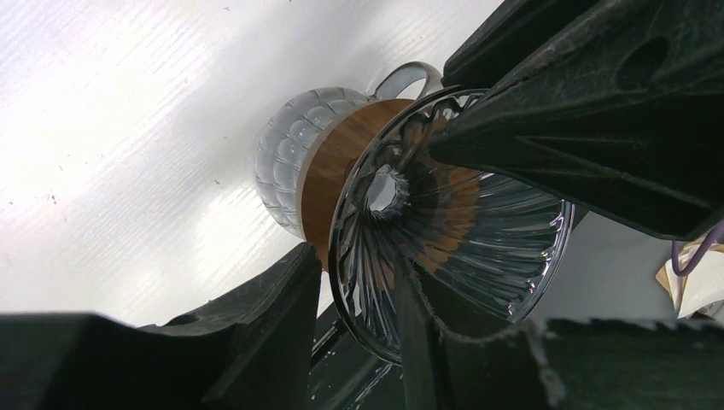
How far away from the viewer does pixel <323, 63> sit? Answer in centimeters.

25.8 cm.

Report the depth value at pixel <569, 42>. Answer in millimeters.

83 mm.

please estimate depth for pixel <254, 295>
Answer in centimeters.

9.1 cm.

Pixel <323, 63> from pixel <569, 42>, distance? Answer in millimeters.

201 mm.

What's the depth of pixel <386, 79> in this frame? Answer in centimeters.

25.5 cm.

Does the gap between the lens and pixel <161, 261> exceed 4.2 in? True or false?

True.

